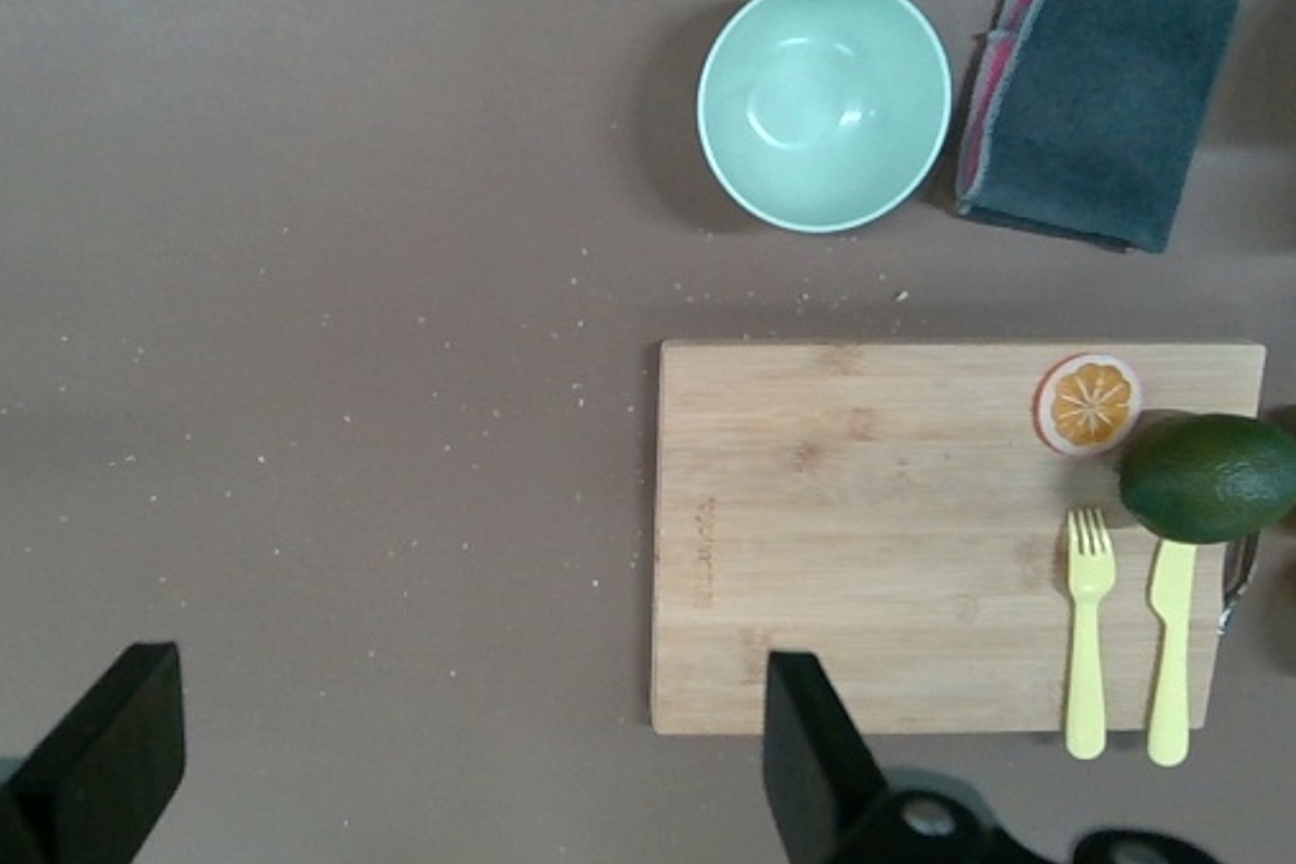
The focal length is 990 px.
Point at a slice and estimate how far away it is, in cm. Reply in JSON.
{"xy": [1090, 397], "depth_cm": 53.3}
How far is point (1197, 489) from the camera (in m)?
0.492
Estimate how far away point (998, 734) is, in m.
0.595
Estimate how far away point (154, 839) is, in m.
0.614
